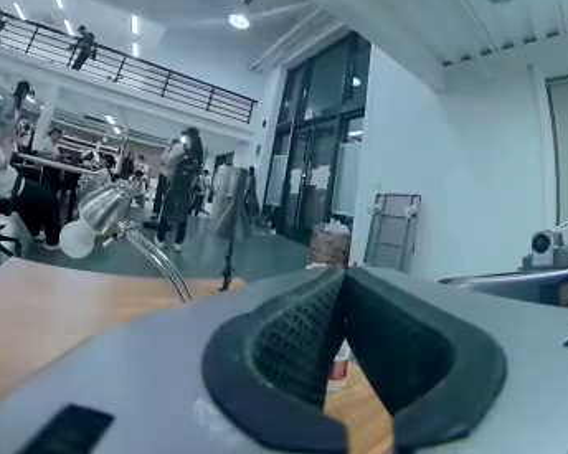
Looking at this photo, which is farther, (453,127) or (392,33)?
(453,127)

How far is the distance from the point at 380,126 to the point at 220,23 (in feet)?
14.26

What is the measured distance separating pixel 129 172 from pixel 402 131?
571.2 cm

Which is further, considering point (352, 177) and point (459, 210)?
point (352, 177)

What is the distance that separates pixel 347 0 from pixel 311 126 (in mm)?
3282

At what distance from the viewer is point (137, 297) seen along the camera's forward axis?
2.869ft

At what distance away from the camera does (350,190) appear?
3717mm

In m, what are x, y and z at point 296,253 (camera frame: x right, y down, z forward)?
(0.187, 0.416, 4.035)

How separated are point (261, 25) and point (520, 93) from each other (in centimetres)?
502.7

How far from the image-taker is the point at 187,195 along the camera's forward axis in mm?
2938

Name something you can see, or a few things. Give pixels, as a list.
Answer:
- silver desk lamp (98, 212)
- red-capped bottle (339, 367)

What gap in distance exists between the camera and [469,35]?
55.63 inches

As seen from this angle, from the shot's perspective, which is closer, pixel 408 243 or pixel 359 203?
pixel 408 243

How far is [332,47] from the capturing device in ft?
13.55

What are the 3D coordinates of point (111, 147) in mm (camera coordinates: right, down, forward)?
(-4043, -1530, 5233)

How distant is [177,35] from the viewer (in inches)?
181.88

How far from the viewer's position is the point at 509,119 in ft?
5.21

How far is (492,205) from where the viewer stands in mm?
1833
